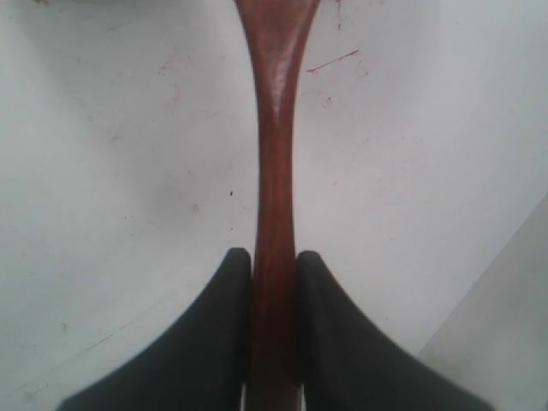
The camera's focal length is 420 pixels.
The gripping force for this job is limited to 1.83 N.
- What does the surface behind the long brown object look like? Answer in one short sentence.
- It is a pale, whitish surface with some small reddish marks on it.
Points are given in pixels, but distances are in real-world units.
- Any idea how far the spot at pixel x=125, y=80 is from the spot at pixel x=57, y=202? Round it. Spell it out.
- six centimetres
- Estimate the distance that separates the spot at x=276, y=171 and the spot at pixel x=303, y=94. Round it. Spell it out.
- sixteen centimetres
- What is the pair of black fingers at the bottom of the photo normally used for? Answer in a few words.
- Gripping and holding objects
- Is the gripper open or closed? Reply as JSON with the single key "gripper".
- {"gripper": "closed"}
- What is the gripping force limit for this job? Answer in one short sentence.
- The gripping force limit is 1.83 N.
